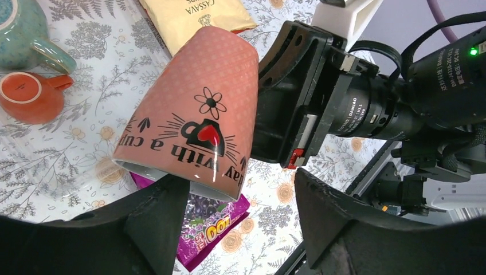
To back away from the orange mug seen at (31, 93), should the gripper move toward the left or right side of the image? right
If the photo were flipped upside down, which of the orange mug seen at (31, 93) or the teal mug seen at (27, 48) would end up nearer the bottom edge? the teal mug
